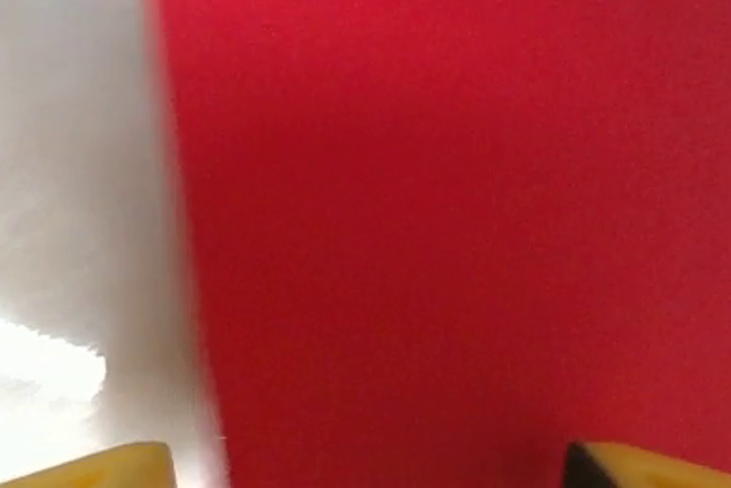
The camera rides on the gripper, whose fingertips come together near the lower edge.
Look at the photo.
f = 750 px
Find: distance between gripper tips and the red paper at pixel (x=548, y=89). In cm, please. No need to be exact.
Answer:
Roughly 6 cm
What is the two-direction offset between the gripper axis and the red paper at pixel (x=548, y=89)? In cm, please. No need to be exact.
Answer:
Right 3 cm, up 4 cm
